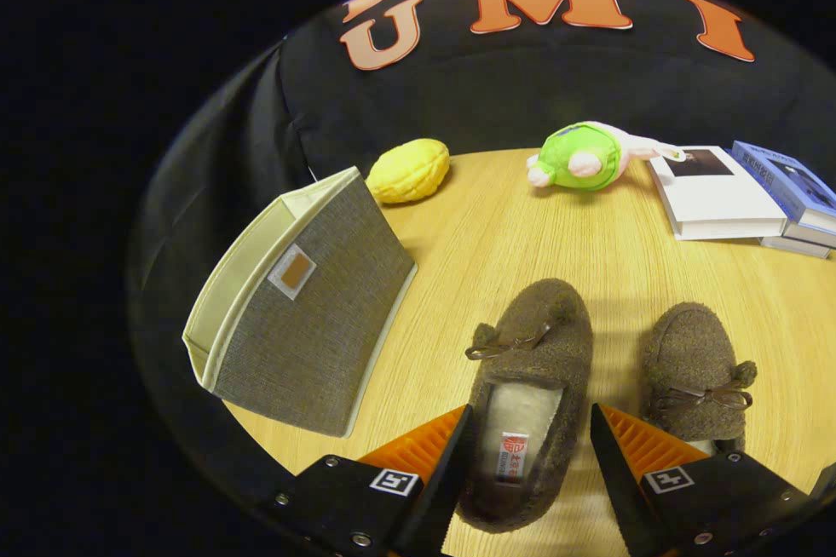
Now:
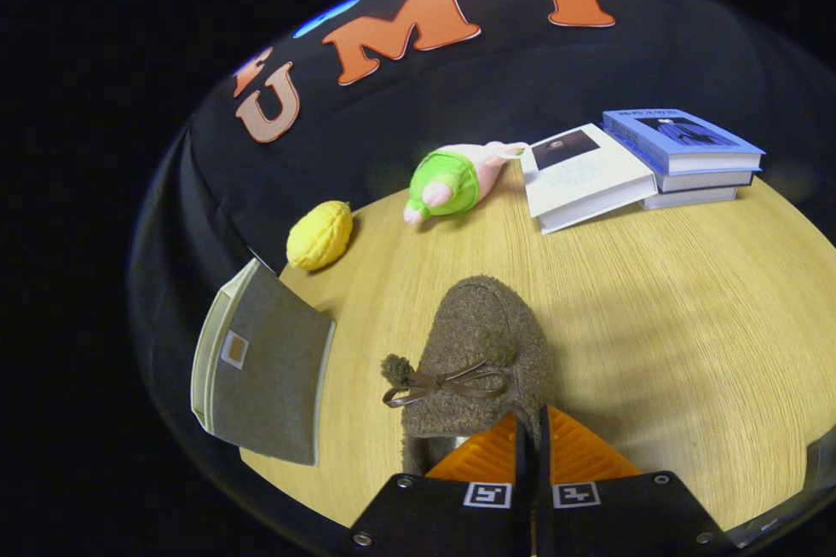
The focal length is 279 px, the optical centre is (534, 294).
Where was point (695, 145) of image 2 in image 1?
[821, 204]
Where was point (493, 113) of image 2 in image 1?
[627, 103]
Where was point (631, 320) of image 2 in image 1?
[750, 343]
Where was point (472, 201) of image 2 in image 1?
[603, 183]
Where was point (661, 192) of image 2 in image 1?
[782, 235]
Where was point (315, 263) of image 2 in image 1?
[399, 196]
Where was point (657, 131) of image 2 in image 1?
[789, 179]
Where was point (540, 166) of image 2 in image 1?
[675, 173]
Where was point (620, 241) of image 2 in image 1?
[743, 268]
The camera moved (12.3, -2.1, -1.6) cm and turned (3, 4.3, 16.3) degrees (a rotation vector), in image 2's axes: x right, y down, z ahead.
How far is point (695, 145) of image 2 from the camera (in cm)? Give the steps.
Same point in image 1: (821, 204)
Lens distortion: too large to triangulate
Estimated depth ≈ 26.4 cm
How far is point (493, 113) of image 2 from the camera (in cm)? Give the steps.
Same point in image 1: (627, 103)
Lens distortion: too large to triangulate
Estimated depth ≈ 51.2 cm
